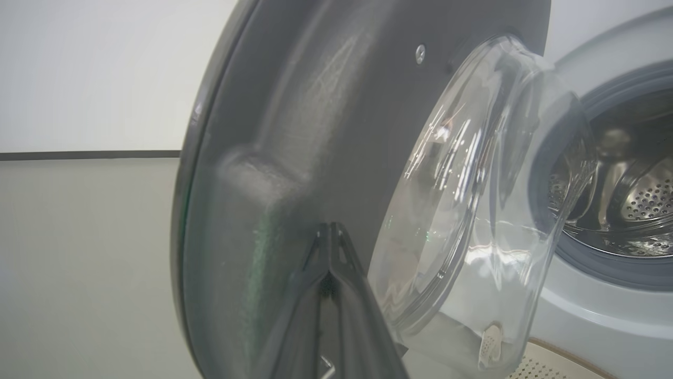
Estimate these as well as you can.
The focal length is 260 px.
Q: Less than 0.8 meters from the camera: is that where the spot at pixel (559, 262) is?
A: yes
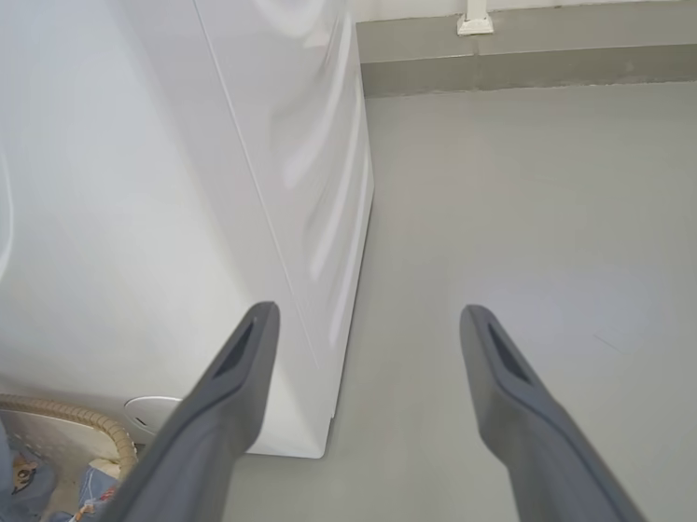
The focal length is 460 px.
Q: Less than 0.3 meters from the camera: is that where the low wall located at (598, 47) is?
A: no
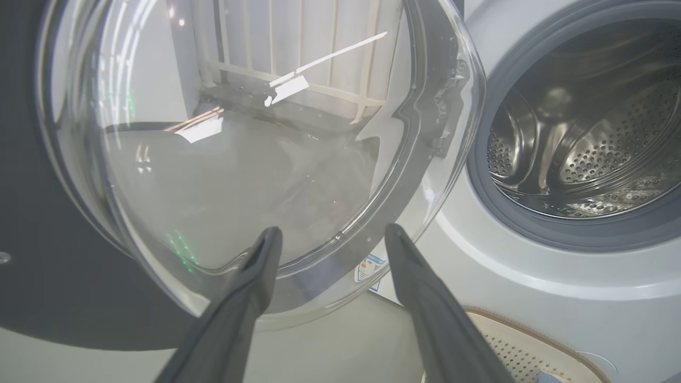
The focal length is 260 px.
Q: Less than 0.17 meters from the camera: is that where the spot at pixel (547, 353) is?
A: no
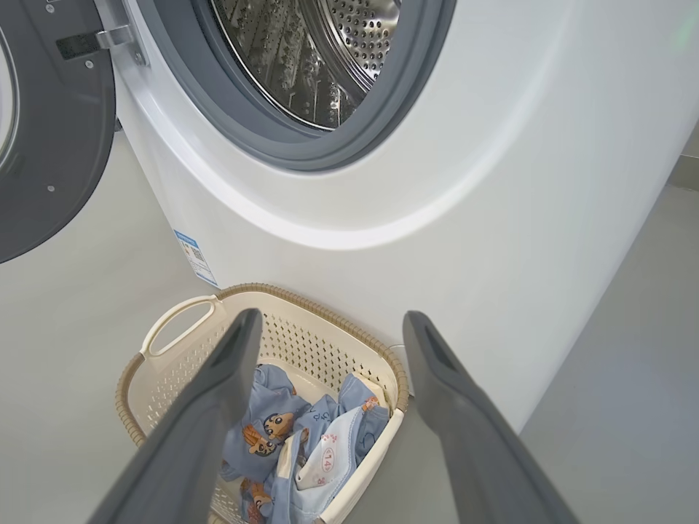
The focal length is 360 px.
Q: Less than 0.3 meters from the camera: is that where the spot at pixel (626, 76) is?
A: yes
